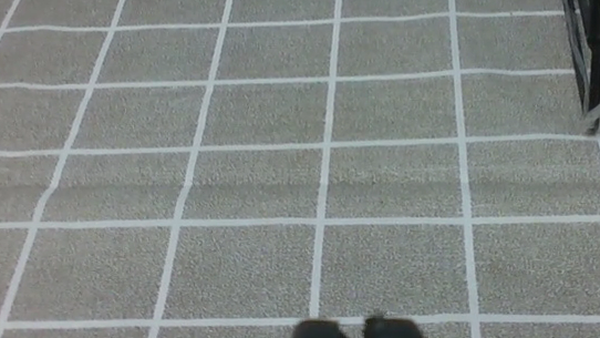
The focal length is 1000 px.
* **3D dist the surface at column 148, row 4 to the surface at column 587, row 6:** 19 centimetres
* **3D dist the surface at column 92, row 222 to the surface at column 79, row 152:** 4 centimetres
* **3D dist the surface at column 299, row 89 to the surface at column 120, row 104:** 7 centimetres
